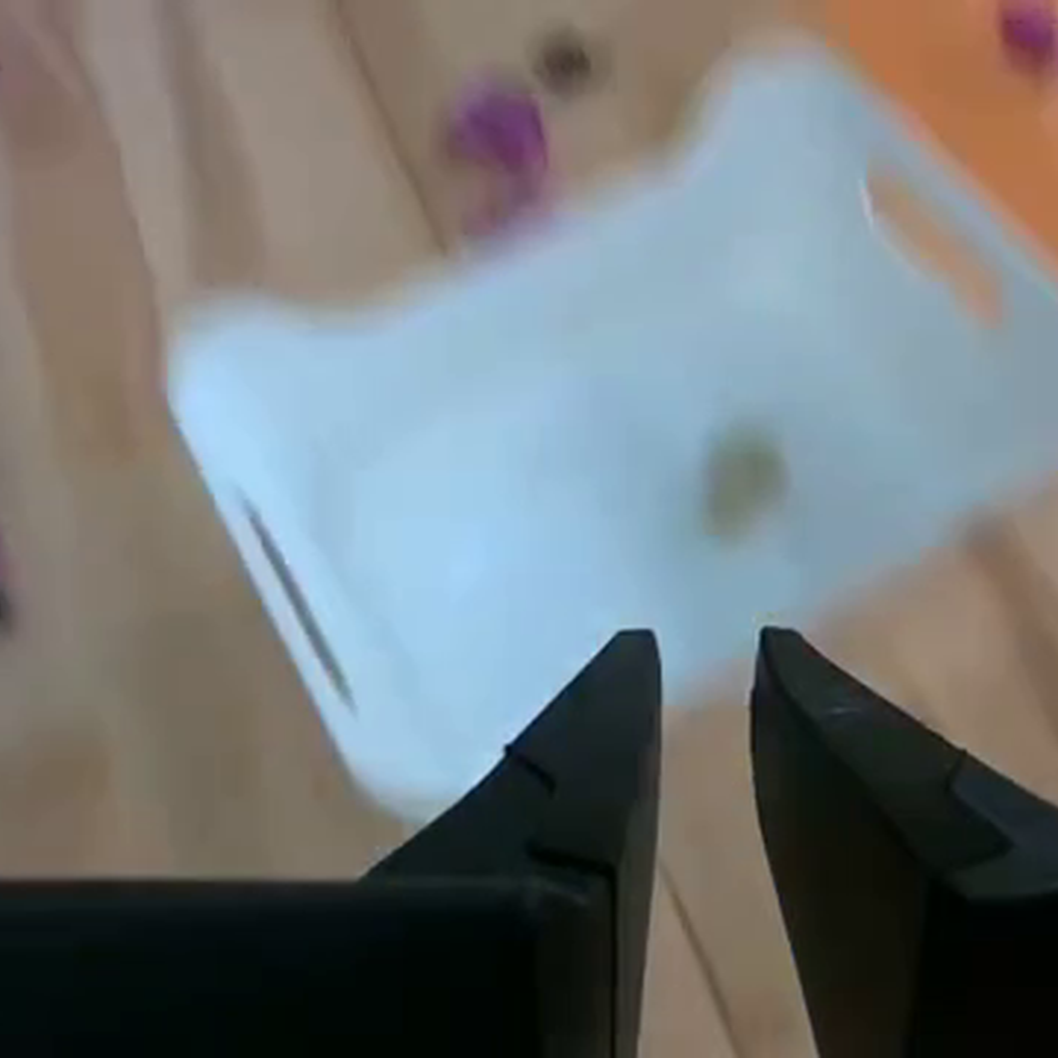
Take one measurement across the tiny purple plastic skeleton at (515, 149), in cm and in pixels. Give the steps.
Real size ~ 2.9 cm
Opposite edges: (472, 162), (546, 141)
Apparent size = sqrt((546 - 472)**2 + (162 - 141)**2) = 77 px
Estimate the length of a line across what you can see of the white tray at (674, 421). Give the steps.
Real size ~ 19.7 cm
Opposite edges: (259, 590), (997, 221)
Apparent size = sqrt((997 - 259)**2 + (590 - 221)**2) = 825 px
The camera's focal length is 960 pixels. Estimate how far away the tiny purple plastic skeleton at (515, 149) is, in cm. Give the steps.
Distance from the camera = focal length * real size / apparent size = 960 * 2.9 / 77 = 36.2 cm
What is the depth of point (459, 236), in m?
0.339
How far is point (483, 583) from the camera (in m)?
0.282
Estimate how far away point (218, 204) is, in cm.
34.7
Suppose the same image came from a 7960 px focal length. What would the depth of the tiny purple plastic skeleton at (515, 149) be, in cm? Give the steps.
Distance from the camera = focal length * real size / apparent size = 7960 * 2.9 / 77 = 299.8 cm
